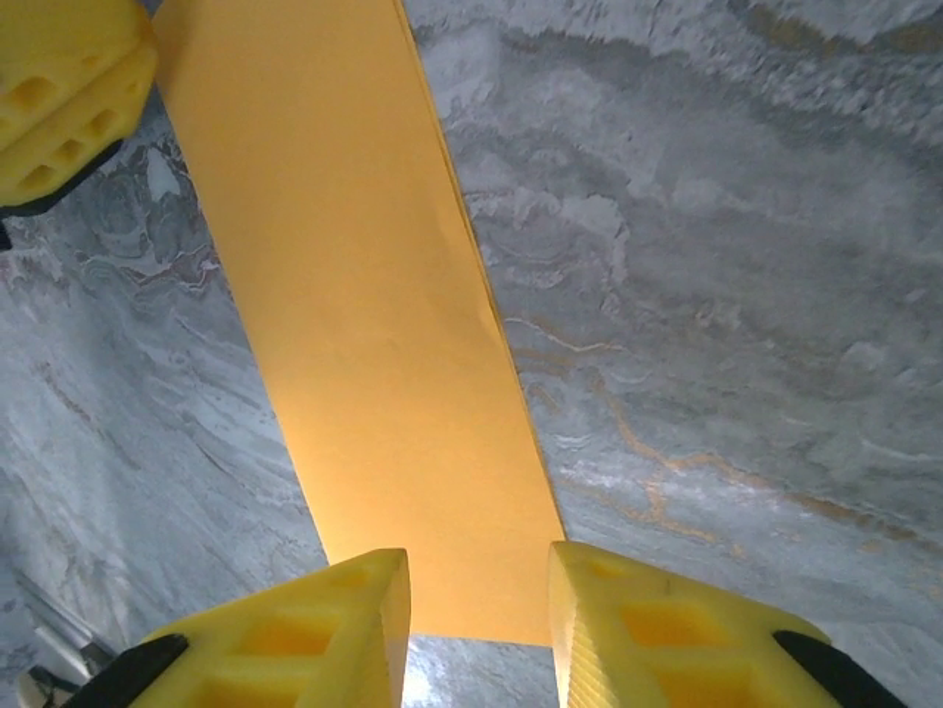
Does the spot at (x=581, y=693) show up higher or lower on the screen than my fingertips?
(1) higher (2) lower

2

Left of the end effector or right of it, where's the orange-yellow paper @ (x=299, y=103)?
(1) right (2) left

2

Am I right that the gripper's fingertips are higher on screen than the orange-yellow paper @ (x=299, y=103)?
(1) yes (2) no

2

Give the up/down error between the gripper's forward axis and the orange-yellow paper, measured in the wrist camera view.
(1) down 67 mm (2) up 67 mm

2

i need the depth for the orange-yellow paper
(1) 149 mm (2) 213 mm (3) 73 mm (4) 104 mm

1

